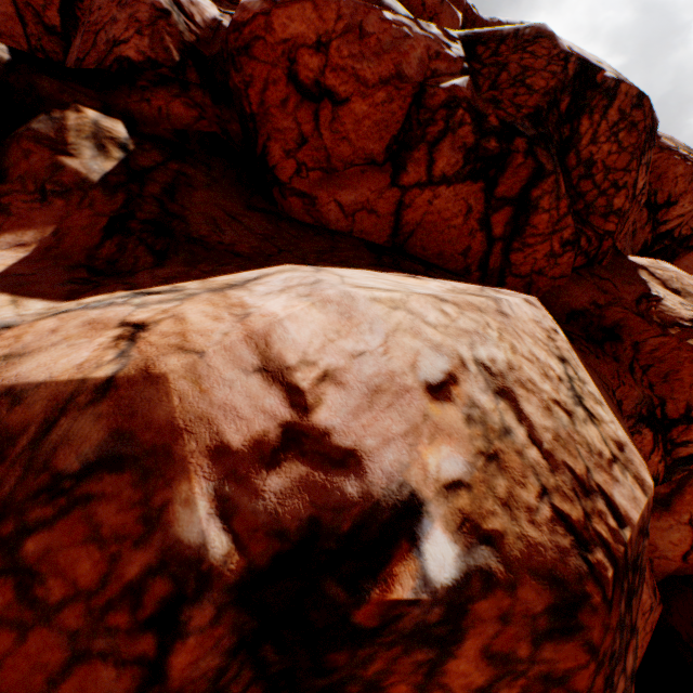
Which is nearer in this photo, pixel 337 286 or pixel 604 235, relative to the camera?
pixel 337 286

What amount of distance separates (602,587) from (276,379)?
3544mm

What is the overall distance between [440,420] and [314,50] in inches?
405

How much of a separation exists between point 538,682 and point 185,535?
3447mm

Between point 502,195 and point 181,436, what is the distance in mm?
11363

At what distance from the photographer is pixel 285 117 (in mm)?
9969

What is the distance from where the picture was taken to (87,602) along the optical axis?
2.33 metres

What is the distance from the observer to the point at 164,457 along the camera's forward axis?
2.70 metres

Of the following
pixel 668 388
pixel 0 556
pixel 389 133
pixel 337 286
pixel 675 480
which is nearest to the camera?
pixel 0 556

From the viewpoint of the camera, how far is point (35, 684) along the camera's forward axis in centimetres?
220

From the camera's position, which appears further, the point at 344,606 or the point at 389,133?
the point at 389,133

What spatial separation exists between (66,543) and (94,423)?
0.86 meters

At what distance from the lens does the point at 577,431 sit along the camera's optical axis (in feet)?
14.9

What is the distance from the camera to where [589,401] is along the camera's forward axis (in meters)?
5.29

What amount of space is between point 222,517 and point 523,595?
253 centimetres

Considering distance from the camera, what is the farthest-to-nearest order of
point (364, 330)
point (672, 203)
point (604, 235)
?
point (672, 203), point (604, 235), point (364, 330)

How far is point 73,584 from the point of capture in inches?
93.5

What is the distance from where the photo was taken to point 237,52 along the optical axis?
9328 millimetres

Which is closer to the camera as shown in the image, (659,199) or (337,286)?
(337,286)

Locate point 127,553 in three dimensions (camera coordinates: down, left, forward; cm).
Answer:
(146, 154, 244)

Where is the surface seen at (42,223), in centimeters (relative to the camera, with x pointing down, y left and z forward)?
(-256, 632, 721)

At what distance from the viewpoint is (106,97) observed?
10203 mm

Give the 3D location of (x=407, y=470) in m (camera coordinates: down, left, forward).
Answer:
(1.17, -0.58, 3.28)
